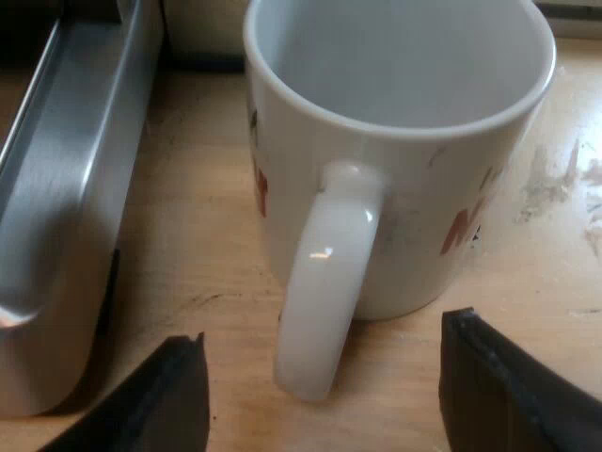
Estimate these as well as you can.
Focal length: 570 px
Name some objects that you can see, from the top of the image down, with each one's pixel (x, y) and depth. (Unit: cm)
silver metal appliance: [77, 76], 19.5 cm
white ceramic mug: [382, 132], 13.2 cm

